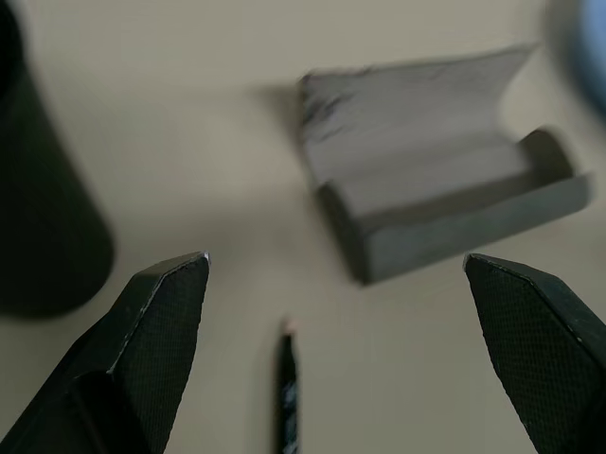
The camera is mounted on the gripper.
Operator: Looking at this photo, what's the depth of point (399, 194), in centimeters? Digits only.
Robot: 22.0
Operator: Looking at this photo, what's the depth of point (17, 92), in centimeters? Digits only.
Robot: 8.3
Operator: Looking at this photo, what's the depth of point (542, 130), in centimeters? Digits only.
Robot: 23.7
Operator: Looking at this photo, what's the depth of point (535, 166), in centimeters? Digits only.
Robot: 24.6
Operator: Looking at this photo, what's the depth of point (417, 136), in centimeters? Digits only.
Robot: 24.1
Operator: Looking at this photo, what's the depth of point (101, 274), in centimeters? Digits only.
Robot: 16.8
